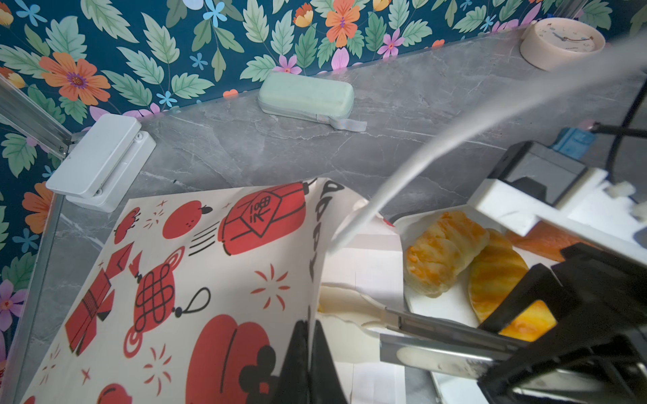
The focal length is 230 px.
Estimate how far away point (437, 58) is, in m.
0.497
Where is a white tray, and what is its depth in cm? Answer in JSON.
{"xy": [459, 390], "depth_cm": 23.8}
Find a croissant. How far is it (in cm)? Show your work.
Pixel: (452, 241)
Edges: (412, 288), (469, 219)
Size in pixels = √((469 − 412)² + (288 − 219)²) = 89 px
Real size ≈ 10.8 cm
Distance from the camera = focal length × real size ÷ size in pixels = 230 × 10.8 ÷ 89 = 27.9 cm
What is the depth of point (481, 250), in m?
0.280
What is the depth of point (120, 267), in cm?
19.5
